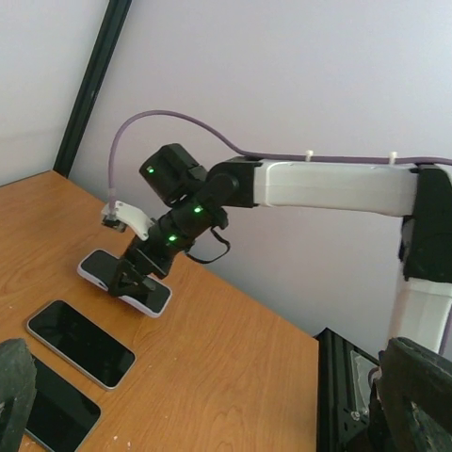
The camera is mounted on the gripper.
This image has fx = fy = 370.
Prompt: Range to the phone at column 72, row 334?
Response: I'd estimate 50.5 centimeters.

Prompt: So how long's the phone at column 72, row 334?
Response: About 14.6 centimeters.

